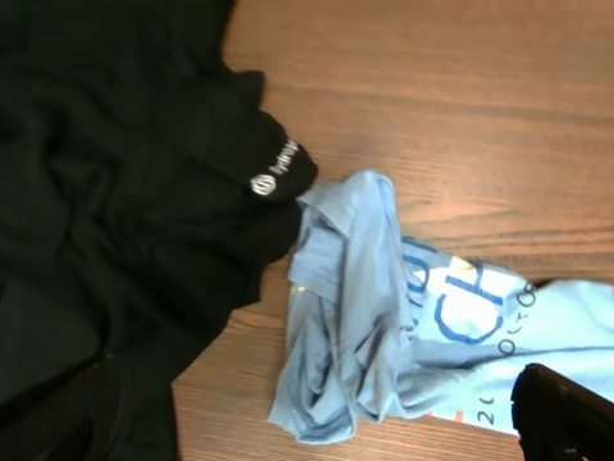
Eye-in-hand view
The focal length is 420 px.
> Tell me how far the end effector's fingertips are from the small white logo near (279, 168). Tell me briefly.
27.0 cm in a straight line.
